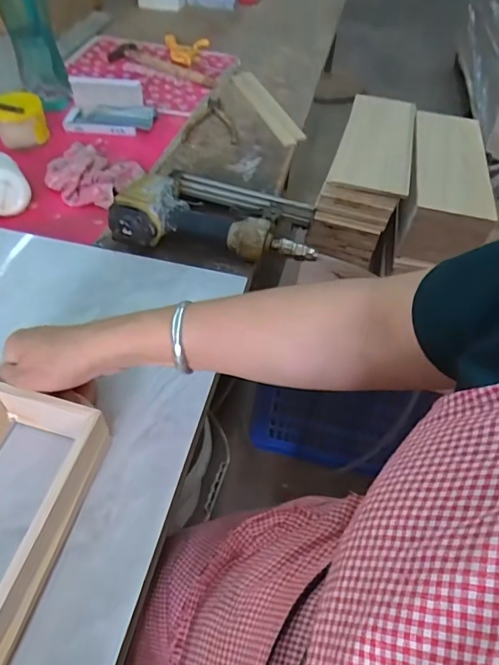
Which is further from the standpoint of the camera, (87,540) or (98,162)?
(98,162)

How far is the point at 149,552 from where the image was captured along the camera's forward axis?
0.372 metres

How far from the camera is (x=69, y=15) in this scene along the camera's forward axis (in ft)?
3.574

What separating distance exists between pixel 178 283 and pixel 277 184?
0.255m

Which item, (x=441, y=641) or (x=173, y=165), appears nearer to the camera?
(x=441, y=641)

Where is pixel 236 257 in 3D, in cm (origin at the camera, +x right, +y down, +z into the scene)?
(-1.6, -9.5, 60.1)

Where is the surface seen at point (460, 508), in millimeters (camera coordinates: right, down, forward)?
(76, 63, 172)

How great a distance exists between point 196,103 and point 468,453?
0.861 m

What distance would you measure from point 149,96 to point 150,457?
745mm

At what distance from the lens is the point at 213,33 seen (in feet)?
4.095

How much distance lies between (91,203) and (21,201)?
0.092 m

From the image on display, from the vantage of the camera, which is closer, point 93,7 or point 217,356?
point 217,356

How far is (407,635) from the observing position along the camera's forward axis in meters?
0.154

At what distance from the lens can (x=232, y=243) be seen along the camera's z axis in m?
0.577

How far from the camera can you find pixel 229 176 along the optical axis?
2.418 feet

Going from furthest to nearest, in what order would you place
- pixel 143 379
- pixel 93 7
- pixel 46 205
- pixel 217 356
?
1. pixel 93 7
2. pixel 46 205
3. pixel 143 379
4. pixel 217 356

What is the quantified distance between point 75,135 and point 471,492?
0.818m

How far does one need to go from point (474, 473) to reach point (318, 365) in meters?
0.169

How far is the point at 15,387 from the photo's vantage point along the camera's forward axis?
15.24 inches

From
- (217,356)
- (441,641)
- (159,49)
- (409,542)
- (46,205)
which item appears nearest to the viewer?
(441,641)

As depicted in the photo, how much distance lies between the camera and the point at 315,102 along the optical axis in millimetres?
2494

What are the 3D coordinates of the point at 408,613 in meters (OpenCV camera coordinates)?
(0.053, 0.093, 0.157)

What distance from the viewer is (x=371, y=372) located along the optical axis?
33.2cm
